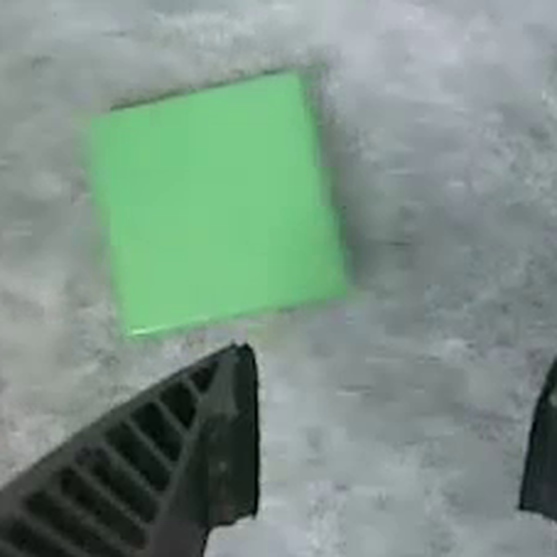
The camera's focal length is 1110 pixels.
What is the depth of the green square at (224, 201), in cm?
17.9
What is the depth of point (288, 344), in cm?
18.1
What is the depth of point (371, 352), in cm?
18.0
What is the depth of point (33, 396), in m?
0.182
